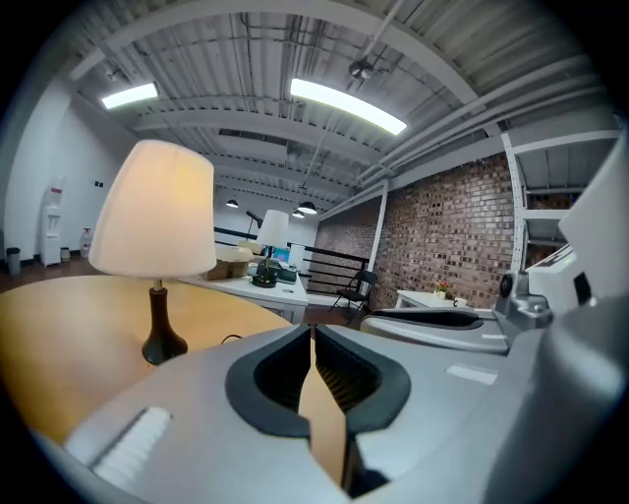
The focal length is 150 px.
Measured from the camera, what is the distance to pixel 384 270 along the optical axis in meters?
2.36

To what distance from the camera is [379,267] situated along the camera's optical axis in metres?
2.49

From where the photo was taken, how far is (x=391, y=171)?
2229mm

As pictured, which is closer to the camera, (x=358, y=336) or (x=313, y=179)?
(x=358, y=336)

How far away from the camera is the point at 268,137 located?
7.540 feet

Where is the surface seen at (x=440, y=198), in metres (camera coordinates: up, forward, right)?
(0.679, 1.509, 1.640)

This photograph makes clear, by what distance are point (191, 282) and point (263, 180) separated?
4.77 metres

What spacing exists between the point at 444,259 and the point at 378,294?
1.25 m

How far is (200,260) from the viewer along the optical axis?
0.589ft

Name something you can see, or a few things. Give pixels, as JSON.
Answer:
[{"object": "lamp", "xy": [156, 212]}]

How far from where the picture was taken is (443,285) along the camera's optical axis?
1193mm

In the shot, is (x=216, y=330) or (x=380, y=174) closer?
(x=216, y=330)

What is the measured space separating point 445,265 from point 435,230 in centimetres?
46.1

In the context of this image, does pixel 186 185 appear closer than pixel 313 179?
Yes

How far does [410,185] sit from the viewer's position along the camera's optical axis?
205.9 centimetres

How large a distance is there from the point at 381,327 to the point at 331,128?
2.89 meters

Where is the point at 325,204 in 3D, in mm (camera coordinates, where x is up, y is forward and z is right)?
(1639, 5050, 426)

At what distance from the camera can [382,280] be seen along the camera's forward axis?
2.36 m
